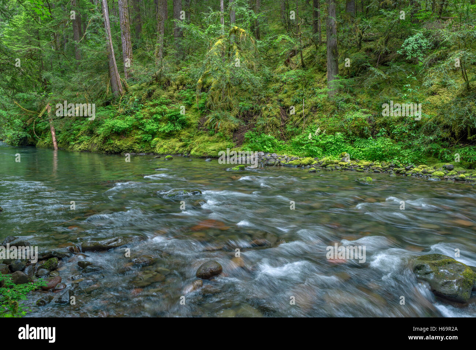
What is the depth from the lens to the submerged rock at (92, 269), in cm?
331.6
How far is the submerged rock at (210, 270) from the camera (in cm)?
332.6
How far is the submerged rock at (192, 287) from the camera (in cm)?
307.4
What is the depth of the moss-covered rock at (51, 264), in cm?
327.3
